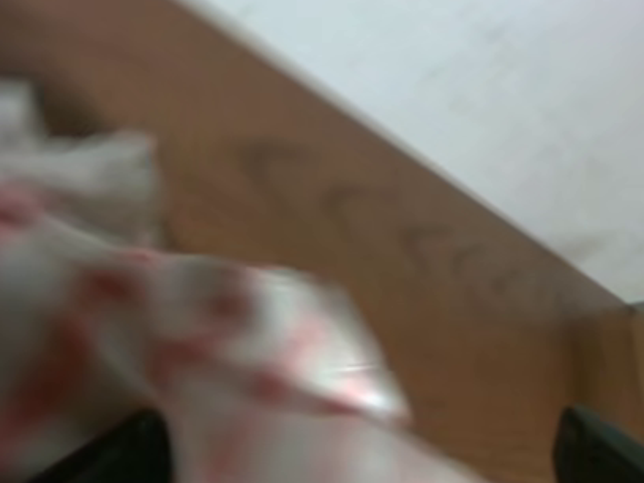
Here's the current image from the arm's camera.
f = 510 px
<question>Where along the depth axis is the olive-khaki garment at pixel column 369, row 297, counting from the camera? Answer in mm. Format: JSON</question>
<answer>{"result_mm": null}</answer>
<question>What's the depth to pixel column 592, row 300? Answer in mm. Format: JSON</question>
<answer>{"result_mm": 929}</answer>
<question>Where in the image can you see the white wall? Format: JSON</question>
<answer>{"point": [600, 93]}</answer>
